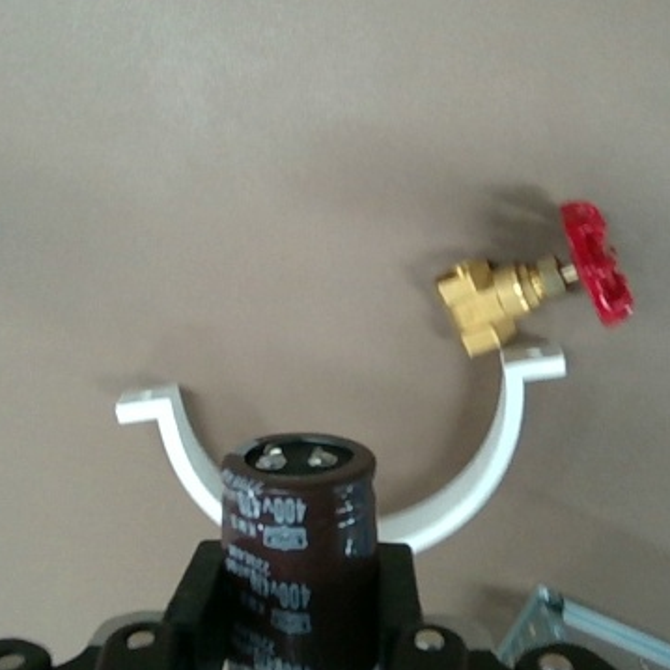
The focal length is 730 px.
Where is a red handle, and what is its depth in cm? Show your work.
Location: (585, 223)
Endpoints: (575, 202), (617, 322)
Span in pixels = √((617 − 575)² + (322 − 202)²) = 127 px
True span ≈ 4.9 cm
Distance = focal length × true span / span in pixels = 730 × 4.9 / 127 = 28.2 cm
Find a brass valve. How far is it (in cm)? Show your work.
Location: (488, 297)
Endpoints: (450, 314), (613, 255)
Span in pixels = √((613 − 450)² + (314 − 255)²) = 173 px
True span ≈ 6.8 cm
Distance = focal length × true span / span in pixels = 730 × 6.8 / 173 = 28.7 cm
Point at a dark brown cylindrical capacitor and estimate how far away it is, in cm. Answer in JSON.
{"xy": [297, 502], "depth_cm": 13.0}
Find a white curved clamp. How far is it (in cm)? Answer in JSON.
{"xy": [430, 521], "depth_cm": 33.2}
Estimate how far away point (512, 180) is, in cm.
30.6
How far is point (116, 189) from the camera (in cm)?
31.8
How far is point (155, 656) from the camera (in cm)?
11.3
